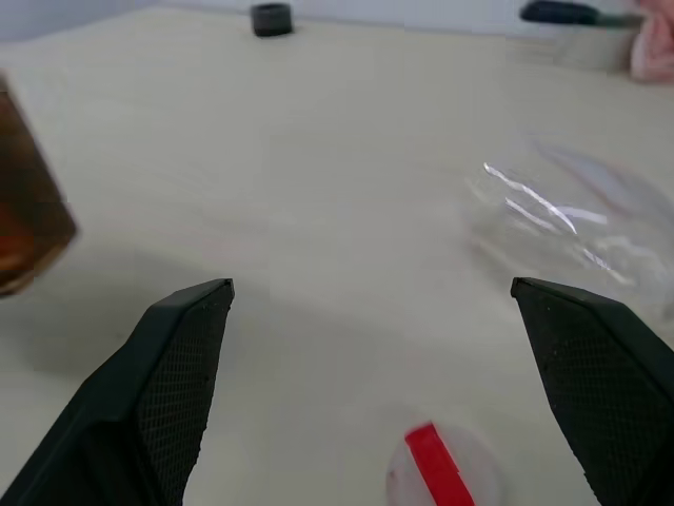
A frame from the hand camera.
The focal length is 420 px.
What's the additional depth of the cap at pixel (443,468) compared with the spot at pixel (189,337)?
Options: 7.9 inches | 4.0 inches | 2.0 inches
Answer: 2.0 inches
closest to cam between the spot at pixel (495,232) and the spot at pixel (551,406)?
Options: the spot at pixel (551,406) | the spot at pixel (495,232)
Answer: the spot at pixel (551,406)
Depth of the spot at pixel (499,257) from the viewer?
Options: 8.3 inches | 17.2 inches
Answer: 8.3 inches
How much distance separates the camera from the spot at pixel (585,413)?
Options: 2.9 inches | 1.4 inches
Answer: 2.9 inches
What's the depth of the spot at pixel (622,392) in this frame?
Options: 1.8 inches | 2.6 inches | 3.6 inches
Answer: 2.6 inches
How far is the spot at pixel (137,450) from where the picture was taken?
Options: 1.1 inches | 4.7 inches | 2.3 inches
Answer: 2.3 inches
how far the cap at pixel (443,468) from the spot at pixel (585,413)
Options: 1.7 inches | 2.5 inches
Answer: 2.5 inches
